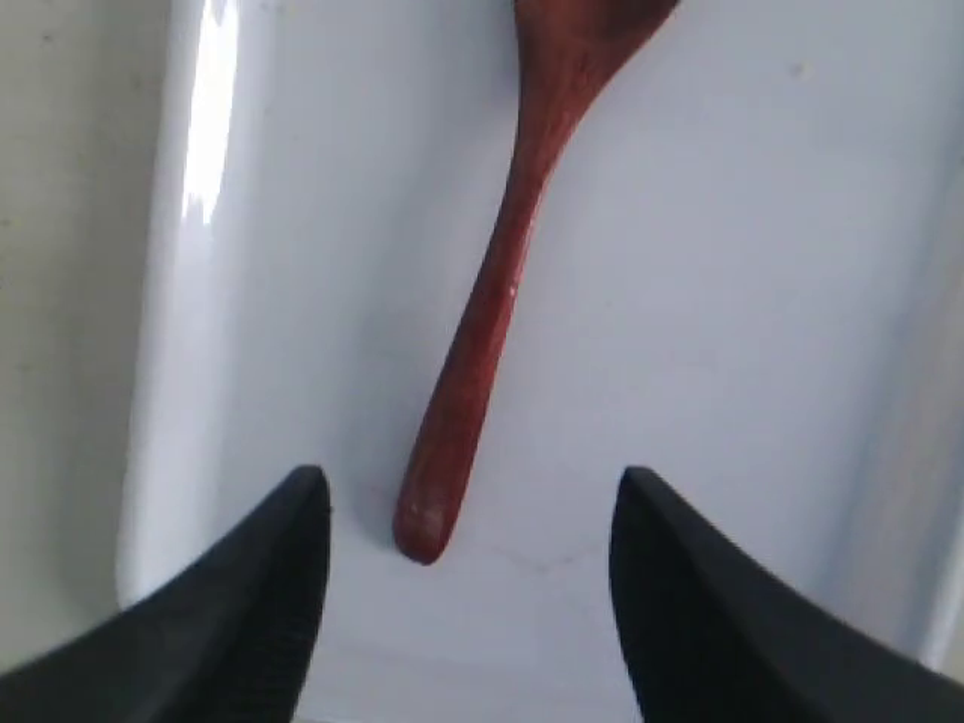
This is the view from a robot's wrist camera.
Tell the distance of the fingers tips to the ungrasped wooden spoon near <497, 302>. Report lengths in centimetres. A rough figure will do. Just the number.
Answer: 7
